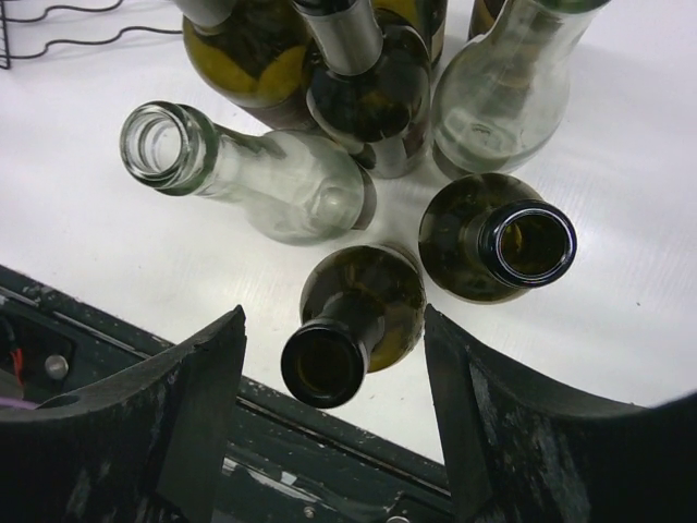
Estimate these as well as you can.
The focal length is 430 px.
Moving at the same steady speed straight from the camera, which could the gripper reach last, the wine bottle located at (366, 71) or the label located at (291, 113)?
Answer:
The label.
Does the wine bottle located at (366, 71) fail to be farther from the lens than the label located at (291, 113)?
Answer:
Yes.
